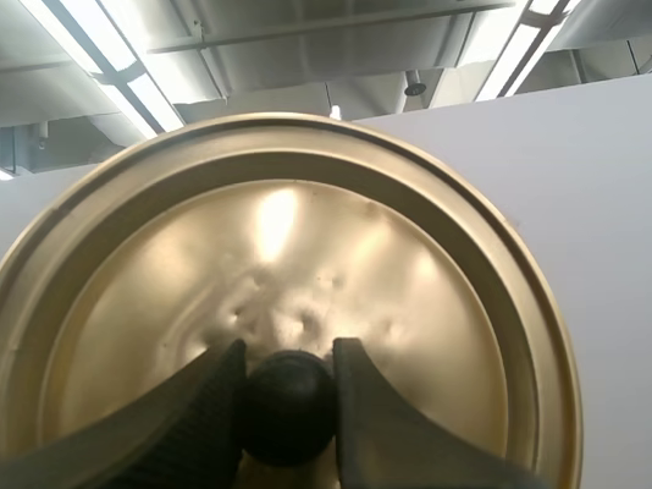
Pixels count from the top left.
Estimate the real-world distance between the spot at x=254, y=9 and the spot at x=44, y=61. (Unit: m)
Somewhere around 0.62 m.

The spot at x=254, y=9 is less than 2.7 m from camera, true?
Yes.

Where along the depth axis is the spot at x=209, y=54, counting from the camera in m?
Maybe 1.25 m.

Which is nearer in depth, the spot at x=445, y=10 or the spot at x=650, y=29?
It's the spot at x=445, y=10.

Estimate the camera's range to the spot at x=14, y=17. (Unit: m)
The depth is 1.13 m.

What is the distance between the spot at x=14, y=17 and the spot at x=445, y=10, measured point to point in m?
About 1.04 m apart.

